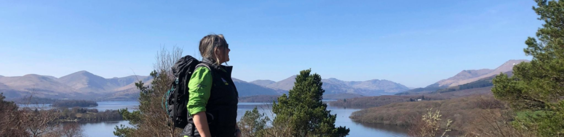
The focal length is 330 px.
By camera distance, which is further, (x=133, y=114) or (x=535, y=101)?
(x=133, y=114)

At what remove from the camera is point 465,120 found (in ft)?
172

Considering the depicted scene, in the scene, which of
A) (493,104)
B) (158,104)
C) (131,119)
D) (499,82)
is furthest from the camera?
(131,119)

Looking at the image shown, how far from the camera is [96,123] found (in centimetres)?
5944

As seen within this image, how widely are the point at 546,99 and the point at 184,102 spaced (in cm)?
1089

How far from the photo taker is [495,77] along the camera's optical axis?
1149cm

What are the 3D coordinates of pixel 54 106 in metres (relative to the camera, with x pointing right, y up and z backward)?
(-10.29, -1.70, -14.95)

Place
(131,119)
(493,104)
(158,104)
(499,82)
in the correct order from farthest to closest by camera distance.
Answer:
(131,119)
(493,104)
(499,82)
(158,104)

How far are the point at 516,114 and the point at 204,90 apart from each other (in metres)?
12.6

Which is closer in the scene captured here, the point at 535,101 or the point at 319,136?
the point at 535,101

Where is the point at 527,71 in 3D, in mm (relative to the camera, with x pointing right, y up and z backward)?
(7570, -82, -10164)

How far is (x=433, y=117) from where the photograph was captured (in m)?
6.46

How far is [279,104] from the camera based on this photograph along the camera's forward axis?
18.5 m

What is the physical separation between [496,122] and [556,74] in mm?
2516

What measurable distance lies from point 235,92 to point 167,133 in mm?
8769

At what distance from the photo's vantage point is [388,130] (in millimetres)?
57125

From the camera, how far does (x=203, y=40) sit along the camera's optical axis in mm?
1713

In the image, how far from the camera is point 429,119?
6.59m

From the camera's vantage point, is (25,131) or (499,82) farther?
(25,131)

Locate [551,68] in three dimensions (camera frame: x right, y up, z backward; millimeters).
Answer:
(6963, 8, -8547)

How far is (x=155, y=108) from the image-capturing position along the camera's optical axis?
30.1ft

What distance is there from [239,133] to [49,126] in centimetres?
1718

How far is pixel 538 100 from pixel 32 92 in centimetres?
1827
